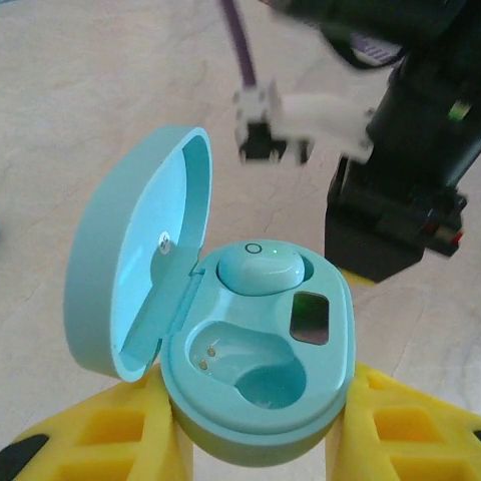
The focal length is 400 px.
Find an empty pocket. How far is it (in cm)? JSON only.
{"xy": [247, 366], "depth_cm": 8.0}
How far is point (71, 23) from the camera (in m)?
0.504
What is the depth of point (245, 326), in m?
0.084
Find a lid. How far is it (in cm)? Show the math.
Pixel: (131, 271)
Opposite edges: (87, 369), (184, 127)
Span in the image = √((184 − 87)² + (369 − 127)²) = 261 px
Physical span ≈ 5.0 cm
Depth = focal length × physical span ÷ span in the image = 400 × 5.0 ÷ 261 = 7.7 cm
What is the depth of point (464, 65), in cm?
15.8
